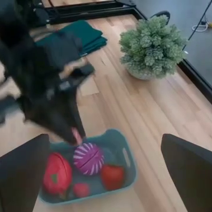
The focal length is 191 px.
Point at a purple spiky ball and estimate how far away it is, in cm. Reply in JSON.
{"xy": [89, 158], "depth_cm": 31.7}
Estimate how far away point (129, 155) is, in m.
0.312
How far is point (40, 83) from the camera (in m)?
0.245
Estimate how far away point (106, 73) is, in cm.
49.7
